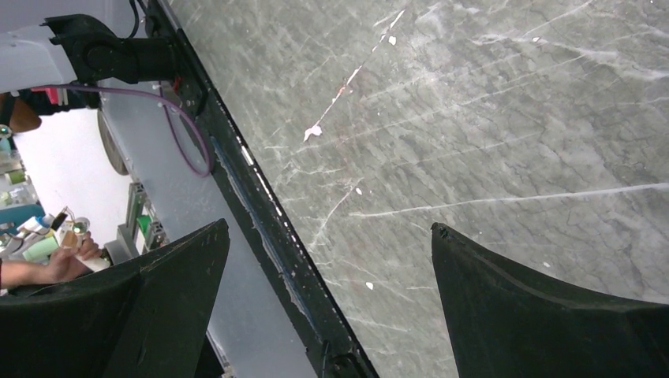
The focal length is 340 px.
Question: Tell me how far into the scene the spot at pixel [158, 357] sits, measured from the camera.
Answer: 9.4cm.

Question: What depth does the camera see the spot at pixel [521, 110] at?
Answer: 22.2cm.

Question: Find the depth of the spot at pixel [455, 346].
Answer: 11.7cm.

Question: Along the viewing direction, how far away is the spot at pixel [510, 243]?
Answer: 25.0cm.

Question: How far is the spot at pixel [500, 41] from where the picture was taken?
Answer: 21.9cm.

Question: the spot at pixel [43, 86] or the spot at pixel [114, 341] nearer to camera
Answer: The spot at pixel [114, 341].

Question: How much distance lies between the spot at pixel [500, 41] and the spot at pixel [455, 346], point to point?
Answer: 19.2cm.

